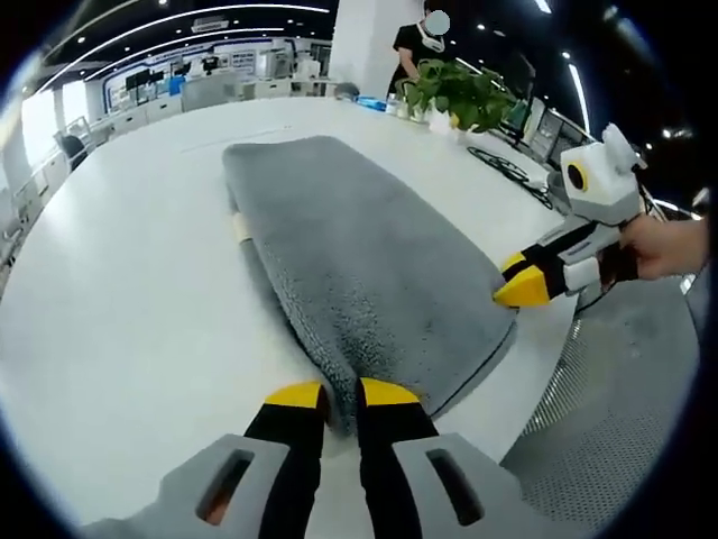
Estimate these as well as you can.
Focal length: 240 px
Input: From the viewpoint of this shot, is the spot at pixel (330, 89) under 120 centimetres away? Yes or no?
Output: No.
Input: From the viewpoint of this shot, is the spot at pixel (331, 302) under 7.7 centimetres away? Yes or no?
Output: No.
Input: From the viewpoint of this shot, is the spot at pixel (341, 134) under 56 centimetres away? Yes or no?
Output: Yes.
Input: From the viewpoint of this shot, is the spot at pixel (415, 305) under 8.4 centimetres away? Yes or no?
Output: No.
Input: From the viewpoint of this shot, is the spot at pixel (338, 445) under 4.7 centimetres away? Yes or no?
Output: No.
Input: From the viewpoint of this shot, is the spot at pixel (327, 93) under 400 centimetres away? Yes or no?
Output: Yes.
